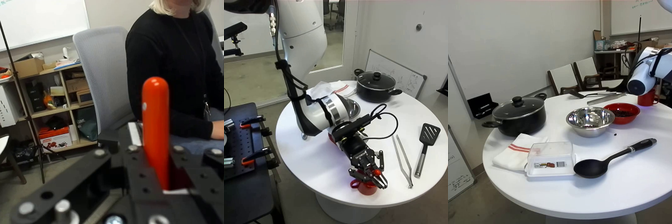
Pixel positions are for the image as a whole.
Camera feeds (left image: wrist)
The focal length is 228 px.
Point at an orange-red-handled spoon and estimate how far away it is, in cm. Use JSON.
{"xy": [156, 124], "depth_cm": 11.9}
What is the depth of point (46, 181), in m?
1.97
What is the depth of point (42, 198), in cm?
8.8
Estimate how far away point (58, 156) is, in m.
2.29
